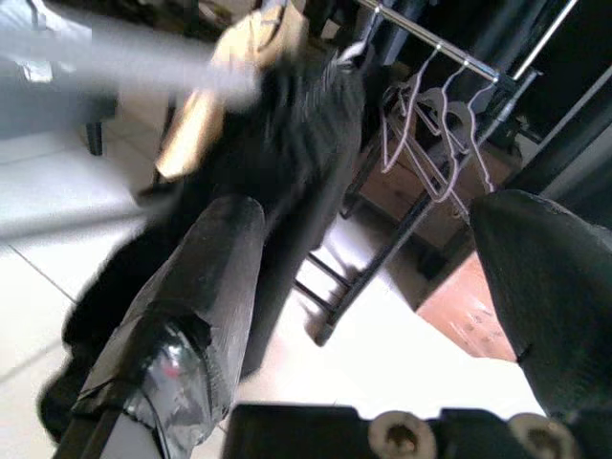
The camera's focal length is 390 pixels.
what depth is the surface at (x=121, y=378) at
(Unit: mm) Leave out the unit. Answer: 52
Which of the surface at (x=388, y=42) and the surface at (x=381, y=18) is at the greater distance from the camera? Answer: surface at (x=388, y=42)
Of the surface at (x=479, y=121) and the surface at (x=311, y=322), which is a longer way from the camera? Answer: surface at (x=311, y=322)
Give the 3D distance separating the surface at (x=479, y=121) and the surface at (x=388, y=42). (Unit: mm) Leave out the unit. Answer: 348
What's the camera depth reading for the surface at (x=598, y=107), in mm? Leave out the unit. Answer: 1009
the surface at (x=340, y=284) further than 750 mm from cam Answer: yes
